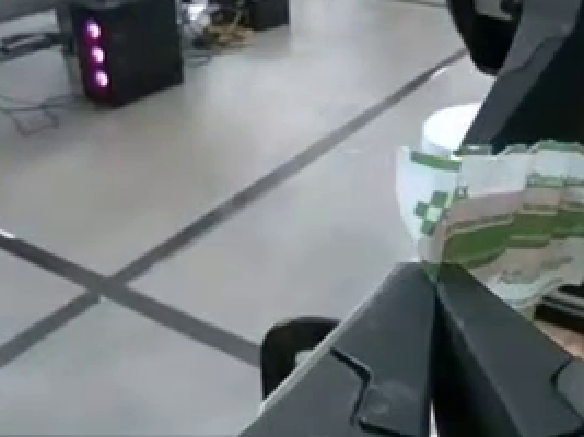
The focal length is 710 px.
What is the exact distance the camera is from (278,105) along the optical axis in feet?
11.41

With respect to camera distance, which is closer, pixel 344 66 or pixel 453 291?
pixel 453 291

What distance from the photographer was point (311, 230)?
2.46 meters

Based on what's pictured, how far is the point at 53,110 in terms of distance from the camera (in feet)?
11.68

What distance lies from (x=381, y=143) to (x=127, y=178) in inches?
41.57

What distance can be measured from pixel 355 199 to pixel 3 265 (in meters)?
1.21

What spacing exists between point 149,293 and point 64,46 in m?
2.00

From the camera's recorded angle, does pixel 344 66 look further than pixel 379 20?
No

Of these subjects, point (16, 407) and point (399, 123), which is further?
point (399, 123)

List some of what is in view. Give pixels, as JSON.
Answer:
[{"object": "green-white sachet", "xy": [515, 217]}]

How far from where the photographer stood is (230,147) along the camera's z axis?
3083 millimetres

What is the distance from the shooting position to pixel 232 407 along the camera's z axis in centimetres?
176.0

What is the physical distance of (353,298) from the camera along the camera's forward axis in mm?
2104

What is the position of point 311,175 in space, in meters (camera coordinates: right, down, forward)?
(0.084, -0.170, 2.812)

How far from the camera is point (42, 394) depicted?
1865 millimetres

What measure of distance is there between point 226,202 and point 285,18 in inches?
91.22

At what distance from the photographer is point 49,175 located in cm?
294.9

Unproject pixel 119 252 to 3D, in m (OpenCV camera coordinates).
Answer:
(-0.562, 0.109, 2.421)
